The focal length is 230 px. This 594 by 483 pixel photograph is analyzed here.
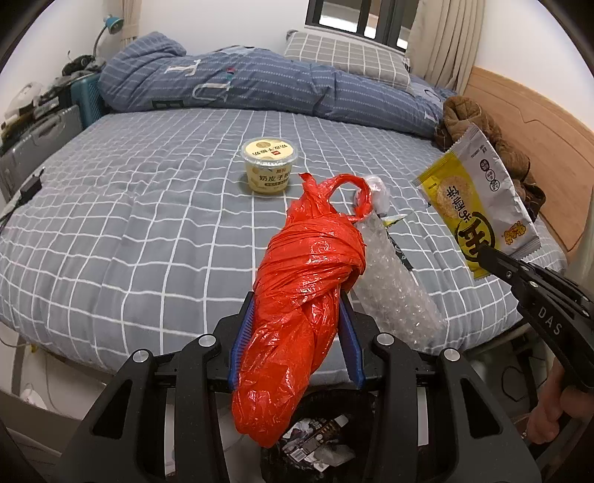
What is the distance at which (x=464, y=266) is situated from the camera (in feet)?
0.988

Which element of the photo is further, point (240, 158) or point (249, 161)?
point (240, 158)

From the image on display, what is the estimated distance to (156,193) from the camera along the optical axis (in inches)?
12.13

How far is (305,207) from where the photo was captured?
0.451 feet

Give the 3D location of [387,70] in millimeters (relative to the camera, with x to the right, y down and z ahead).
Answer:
(424, -797, 758)

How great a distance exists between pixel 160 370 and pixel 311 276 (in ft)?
0.242

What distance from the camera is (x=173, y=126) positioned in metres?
0.571

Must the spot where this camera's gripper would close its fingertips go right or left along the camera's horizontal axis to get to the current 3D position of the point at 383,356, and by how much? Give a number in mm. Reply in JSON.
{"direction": "right", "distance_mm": 31}

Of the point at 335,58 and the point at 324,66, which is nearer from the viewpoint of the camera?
the point at 324,66

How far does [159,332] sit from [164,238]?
0.116 metres

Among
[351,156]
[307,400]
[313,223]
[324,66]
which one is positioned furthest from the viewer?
[324,66]

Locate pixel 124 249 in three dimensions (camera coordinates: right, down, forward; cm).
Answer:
(-21.2, 0.6, 22.7)

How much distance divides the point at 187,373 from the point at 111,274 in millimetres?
229

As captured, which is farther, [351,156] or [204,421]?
[351,156]

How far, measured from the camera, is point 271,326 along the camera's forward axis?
87 mm

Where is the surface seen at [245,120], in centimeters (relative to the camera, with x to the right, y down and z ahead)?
(-16.1, -39.9, 65.2)

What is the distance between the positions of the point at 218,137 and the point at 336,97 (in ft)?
1.651

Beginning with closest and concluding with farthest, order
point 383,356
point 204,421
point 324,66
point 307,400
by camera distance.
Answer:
point 204,421 < point 383,356 < point 307,400 < point 324,66

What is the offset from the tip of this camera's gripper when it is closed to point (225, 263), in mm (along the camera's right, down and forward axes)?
(-76, -13, 111)

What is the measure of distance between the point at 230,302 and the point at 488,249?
236mm

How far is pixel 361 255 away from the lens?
0.111 m

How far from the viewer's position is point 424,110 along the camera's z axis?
2.623 ft

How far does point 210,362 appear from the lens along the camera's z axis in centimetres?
6.7

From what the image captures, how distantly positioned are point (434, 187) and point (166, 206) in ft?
1.087

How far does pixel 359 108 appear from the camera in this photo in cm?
76.1

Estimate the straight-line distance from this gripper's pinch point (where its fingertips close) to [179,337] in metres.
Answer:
0.133

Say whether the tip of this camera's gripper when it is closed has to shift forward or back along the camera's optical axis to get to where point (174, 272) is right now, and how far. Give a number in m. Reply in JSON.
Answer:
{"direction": "forward", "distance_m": 0.088}
